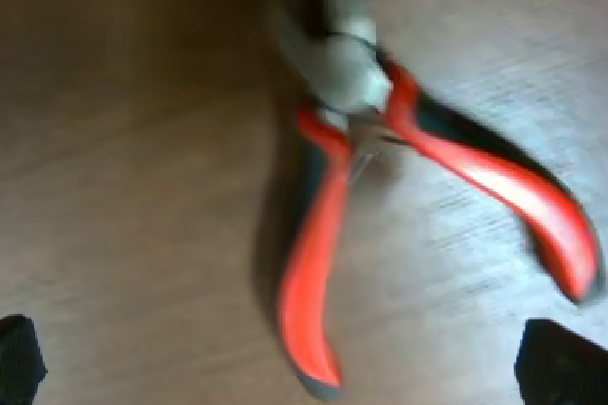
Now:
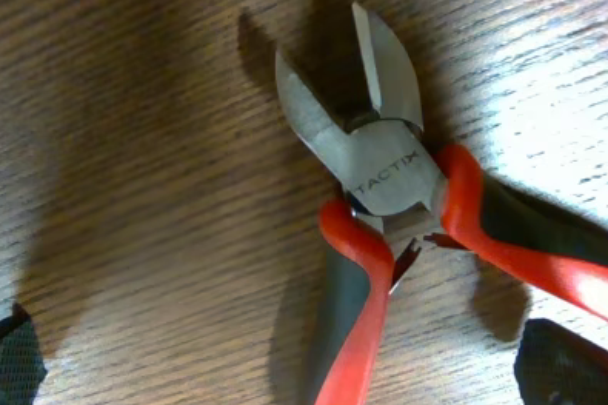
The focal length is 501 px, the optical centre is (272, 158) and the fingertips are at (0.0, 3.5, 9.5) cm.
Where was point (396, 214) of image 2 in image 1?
[353, 112]
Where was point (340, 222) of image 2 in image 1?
[309, 119]
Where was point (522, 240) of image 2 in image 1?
[447, 135]
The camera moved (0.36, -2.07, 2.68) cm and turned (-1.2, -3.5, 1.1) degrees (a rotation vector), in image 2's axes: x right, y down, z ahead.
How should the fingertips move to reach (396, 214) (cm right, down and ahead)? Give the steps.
In image 1: (353, 112)
Lens distortion: small
With the camera's turn undone = (353, 112) rotated by (1.2, 3.5, -1.1) degrees = (384, 99)
Disparity in y = 99 - 214 = -115 px
Pixels from centre = 99 - 158 = -59 px
Depth = (focal length × move down - pixels from centre × move ahead) / disparity = (501 × (-2.07) - (-59) × 2.68) / (-115) = (-1037.07 - (-158.12)) / (-115) = -878.95 / (-115) = 7.6 cm
Right of the camera = (x - centre x) × depth / focal length = (396 - 272) × 7.6 / 501 = 1.9 cm
Down from the camera = (y - centre y) × depth / focal length = (214 - 158) × 7.6 / 501 = 0.8 cm
Offset = (right, down, depth) - fingertips = (1.9, 0.8, 7.6) - (0.0, 3.5, 9.5) = (1.9, -2.7, -1.9) cm
Would closing now pinch that exact spot? no
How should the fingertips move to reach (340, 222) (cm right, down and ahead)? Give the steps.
In image 1: (309, 119)
Lens distortion: small
With the camera's turn undone = (309, 119) rotated by (1.2, 3.5, -1.1) degrees = (339, 107)
Disparity in y = 107 - 222 = -115 px
Pixels from centre = 107 - 158 = -51 px
Depth = (focal length × move down - pixels from centre × move ahead) / disparity = (501 × (-2.07) - (-51) × 2.68) / (-115) = (-1037.07 - (-136.68)) / (-115) = -900.39 / (-115) = 7.8 cm
Right of the camera = (x - centre x) × depth / focal length = (340 - 272) × 7.8 / 501 = 1.1 cm
Down from the camera = (y - centre y) × depth / focal length = (222 - 158) × 7.8 / 501 = 1.0 cm
Offset = (right, down, depth) - fingertips = (1.1, 1.0, 7.8) - (0.0, 3.5, 9.5) = (1.1, -2.5, -1.7) cm
Would closing now pinch that exact spot? no
